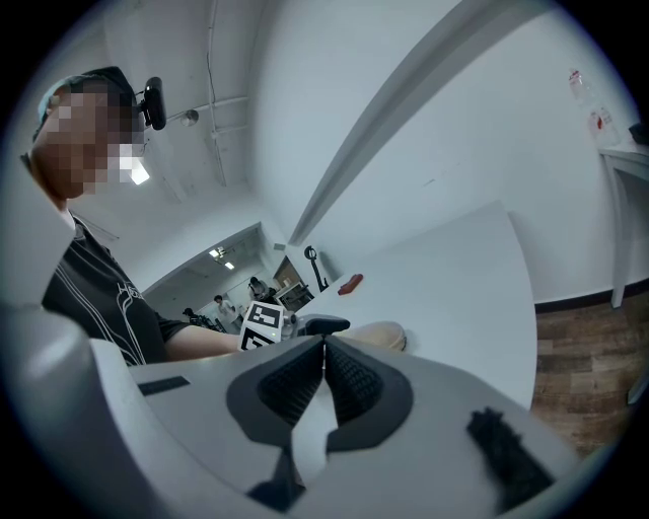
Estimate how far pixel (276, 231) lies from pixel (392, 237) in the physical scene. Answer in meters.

2.10 m

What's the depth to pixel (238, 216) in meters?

2.45 m

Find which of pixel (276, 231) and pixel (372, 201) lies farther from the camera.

Pixel (276, 231)

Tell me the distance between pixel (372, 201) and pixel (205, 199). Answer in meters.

2.86 m

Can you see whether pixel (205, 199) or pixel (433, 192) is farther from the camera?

Pixel (205, 199)

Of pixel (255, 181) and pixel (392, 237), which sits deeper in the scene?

Pixel (255, 181)

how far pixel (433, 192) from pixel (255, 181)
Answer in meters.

2.57 m

